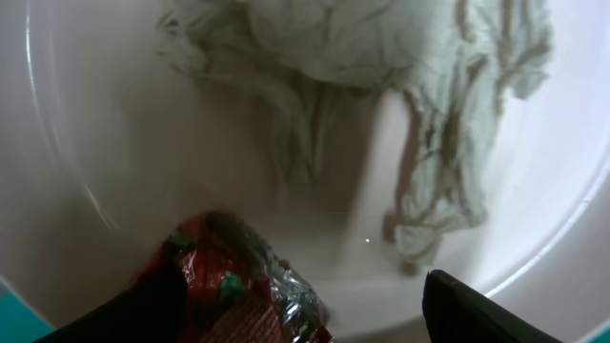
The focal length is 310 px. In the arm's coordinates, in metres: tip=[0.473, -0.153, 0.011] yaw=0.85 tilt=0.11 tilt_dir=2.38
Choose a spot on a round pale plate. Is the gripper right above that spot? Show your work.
Round pale plate: at (136, 148)
Spot straight below the gripper: (303, 282)
Offset right in the image ≈ -0.045 m
Offset up in the image ≈ 0.042 m
Image right, in the arm's axes = (cos(yaw), sin(yaw)) = (cos(0.85), sin(0.85)) = (0.660, 0.751)
Image up, in the arm's axes = (-sin(yaw), cos(yaw)) = (-0.751, 0.660)
Move = offset right · image right + offset up · image up = -0.045 · (0.660, 0.751) + 0.042 · (-0.751, 0.660) = (-0.061, -0.006) m
Target = tip + move = (0.473, -0.153) + (-0.061, -0.006) = (0.412, -0.159) m
Length of the move = √((-0.061)² + (-0.006)²) = 0.061 m
Lined up (within 0.02 m)? 0.061 ≥ 0.02, so no
